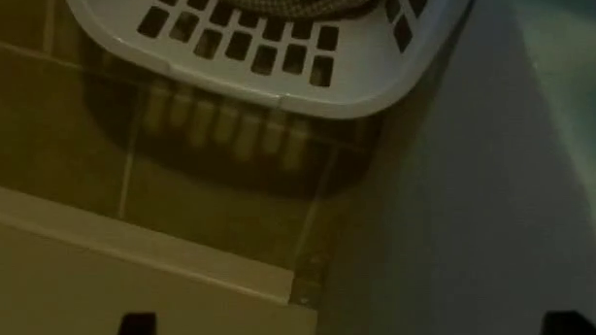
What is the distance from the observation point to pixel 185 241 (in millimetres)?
1167

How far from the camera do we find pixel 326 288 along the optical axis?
3.735 feet

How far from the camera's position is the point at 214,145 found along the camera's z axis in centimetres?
106.7

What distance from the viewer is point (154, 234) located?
3.817ft
